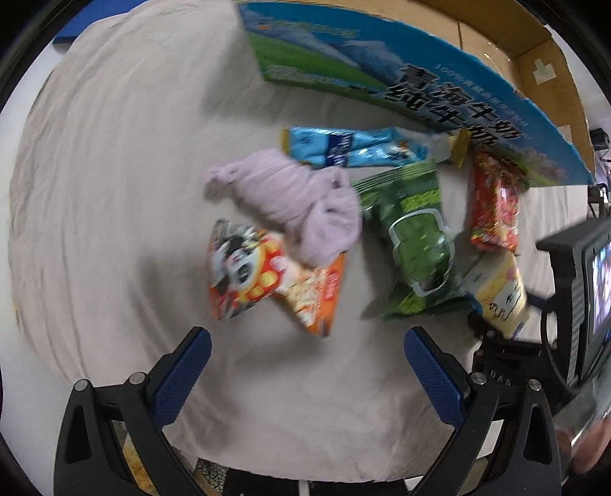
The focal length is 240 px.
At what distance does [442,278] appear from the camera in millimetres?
146

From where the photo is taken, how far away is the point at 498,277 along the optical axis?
5.81 inches

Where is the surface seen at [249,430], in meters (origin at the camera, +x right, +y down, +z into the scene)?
(-0.050, 0.147, 0.157)

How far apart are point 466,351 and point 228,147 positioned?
0.258 m

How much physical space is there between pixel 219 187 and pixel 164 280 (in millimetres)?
76

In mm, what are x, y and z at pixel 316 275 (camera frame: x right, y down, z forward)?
(6, 11, 147)

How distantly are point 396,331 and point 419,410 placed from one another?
9.1cm

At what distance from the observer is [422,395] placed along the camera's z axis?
0.161 metres

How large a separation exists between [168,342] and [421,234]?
198 millimetres

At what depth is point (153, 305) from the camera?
0.473 ft

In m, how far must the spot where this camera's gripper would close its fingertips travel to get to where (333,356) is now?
0.047

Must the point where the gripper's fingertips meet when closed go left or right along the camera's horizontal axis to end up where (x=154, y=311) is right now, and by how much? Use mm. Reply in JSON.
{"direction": "left", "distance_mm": 113}

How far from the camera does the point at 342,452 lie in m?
0.163

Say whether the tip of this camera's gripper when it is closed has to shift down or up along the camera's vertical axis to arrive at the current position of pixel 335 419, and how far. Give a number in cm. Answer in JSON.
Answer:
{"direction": "down", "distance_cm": 9.7}

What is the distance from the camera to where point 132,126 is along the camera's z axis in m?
0.136

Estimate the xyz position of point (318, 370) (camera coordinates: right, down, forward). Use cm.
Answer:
(0.8, 8.1, 15.5)

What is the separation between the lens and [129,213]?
0.141 metres

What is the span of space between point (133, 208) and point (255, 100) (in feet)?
0.405

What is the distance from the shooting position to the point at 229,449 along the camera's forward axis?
16.1 cm

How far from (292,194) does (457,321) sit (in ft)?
0.541

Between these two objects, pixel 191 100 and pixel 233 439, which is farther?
pixel 233 439

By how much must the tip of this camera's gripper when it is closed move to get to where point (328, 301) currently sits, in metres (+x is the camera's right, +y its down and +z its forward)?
(0.014, -0.007, 0.020)

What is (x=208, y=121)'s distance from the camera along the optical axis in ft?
0.460
